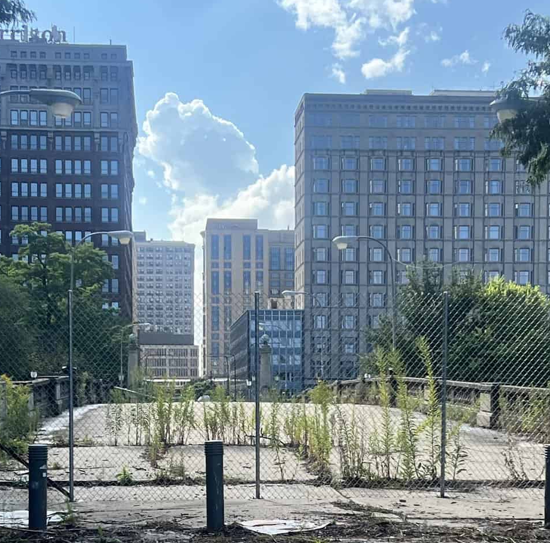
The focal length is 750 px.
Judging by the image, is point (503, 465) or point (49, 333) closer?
point (503, 465)

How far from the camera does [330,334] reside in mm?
10641

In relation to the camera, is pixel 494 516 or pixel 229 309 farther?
pixel 229 309

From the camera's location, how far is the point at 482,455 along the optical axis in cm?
1306

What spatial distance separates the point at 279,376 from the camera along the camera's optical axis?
45.4 feet

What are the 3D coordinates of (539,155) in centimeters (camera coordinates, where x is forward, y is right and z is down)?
(1584, 559, -246)

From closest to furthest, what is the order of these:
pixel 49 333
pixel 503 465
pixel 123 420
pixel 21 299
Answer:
pixel 503 465 < pixel 123 420 < pixel 49 333 < pixel 21 299

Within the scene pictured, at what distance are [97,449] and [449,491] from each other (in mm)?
6778

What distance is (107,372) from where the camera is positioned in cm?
1835

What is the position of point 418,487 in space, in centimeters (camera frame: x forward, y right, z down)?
(986, 190, 287)

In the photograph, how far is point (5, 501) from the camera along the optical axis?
8698 millimetres

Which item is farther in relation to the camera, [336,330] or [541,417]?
[541,417]

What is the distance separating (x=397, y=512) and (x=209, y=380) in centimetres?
582

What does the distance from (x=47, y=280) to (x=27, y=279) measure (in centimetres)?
138

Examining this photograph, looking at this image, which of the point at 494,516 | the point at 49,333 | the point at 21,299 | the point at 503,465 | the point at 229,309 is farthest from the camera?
the point at 21,299

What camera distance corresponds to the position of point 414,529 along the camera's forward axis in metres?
7.31

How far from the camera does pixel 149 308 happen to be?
49.6ft

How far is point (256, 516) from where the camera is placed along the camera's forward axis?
7.87m

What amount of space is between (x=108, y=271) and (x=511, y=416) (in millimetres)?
48720

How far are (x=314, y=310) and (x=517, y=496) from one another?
11.5 feet

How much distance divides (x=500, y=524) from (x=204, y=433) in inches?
336

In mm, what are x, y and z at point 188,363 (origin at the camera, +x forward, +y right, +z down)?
(14456, -1664, 1771)

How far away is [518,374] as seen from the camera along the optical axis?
72.6 ft
